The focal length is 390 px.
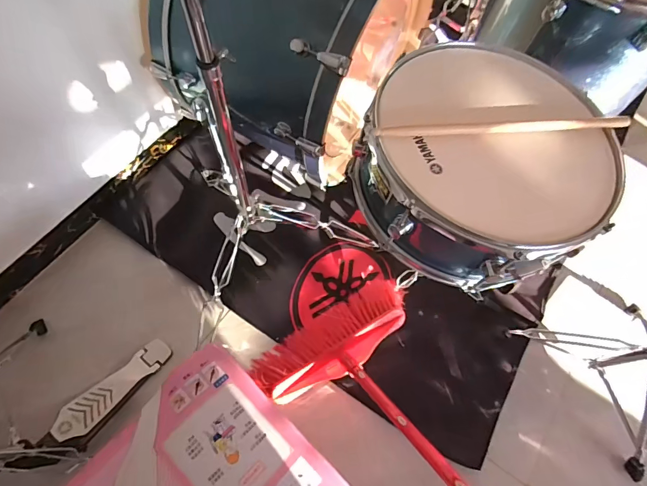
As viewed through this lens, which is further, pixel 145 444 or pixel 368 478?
pixel 368 478

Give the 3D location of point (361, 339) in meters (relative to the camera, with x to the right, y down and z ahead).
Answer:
(0.077, 0.194, 0.778)

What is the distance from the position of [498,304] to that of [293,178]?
0.673 m

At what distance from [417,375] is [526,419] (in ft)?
0.909

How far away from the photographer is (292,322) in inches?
39.04

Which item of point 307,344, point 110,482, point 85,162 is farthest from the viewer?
point 85,162

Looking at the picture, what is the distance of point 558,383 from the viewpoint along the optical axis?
3.165 ft

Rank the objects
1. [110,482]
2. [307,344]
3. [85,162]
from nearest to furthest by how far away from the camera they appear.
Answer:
1. [110,482]
2. [307,344]
3. [85,162]

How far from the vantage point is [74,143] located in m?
0.897

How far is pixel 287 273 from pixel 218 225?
229 millimetres

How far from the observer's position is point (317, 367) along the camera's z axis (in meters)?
0.768

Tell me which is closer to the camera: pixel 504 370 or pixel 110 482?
pixel 110 482

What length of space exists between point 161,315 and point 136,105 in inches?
20.94

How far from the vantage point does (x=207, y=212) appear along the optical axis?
3.478 ft

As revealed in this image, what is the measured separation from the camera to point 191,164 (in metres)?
1.152

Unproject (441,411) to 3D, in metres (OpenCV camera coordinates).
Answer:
(0.273, 0.391, 0.898)

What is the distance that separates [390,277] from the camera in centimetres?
104.4

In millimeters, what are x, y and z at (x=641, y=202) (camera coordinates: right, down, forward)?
(1046, -133, 1265)

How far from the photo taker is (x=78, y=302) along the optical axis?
98.2 cm

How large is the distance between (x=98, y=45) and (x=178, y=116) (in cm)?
29.6

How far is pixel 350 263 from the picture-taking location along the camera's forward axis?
1.063m

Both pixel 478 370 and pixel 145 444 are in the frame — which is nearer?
pixel 145 444

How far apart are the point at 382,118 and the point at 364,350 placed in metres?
0.439
